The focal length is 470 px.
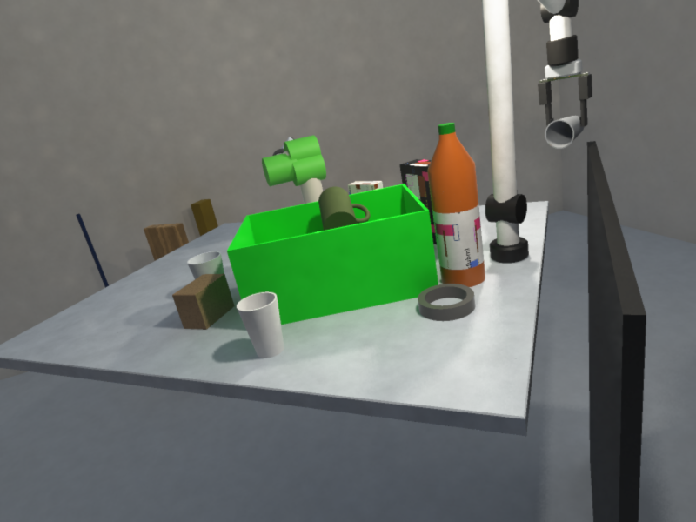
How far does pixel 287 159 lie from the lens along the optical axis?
1401 millimetres

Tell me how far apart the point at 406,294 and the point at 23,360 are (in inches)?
32.42

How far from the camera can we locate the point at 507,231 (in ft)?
3.22

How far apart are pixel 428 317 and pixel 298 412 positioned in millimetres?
1500

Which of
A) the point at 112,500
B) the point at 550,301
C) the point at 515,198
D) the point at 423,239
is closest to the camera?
the point at 423,239

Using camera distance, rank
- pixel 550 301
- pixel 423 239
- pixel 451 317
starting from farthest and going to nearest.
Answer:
pixel 550 301
pixel 423 239
pixel 451 317

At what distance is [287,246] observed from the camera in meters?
0.87

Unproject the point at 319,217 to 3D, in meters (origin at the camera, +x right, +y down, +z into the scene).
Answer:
(-0.067, -0.102, 1.119)

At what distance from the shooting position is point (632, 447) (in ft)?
1.71

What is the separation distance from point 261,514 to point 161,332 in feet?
3.31

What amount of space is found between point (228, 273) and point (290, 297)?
42.1 centimetres

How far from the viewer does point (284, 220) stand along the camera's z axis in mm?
1115

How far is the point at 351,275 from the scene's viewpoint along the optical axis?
900 mm

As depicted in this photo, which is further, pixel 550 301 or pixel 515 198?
pixel 550 301

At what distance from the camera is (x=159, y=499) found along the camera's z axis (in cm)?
182.6

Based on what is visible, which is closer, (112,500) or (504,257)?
(504,257)

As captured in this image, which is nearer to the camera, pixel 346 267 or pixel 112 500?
pixel 346 267

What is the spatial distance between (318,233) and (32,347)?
0.72m

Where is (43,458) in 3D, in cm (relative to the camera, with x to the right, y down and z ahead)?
(-142.6, 92.5, 220.0)

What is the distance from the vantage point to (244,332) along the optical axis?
924 mm

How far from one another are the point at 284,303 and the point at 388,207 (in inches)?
14.52

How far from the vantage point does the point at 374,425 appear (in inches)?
78.18

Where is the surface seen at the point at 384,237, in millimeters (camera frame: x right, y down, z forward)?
(69, -45, 878)
